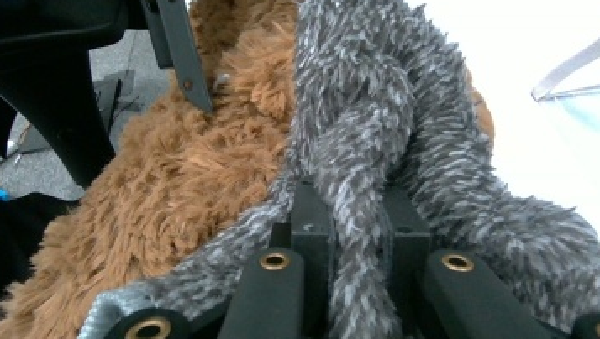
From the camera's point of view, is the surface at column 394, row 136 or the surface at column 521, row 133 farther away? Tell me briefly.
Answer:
The surface at column 521, row 133.
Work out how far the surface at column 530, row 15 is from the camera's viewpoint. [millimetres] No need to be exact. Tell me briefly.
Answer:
About 320 millimetres.
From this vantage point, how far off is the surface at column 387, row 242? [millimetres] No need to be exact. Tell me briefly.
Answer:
I'd estimate 75 millimetres.
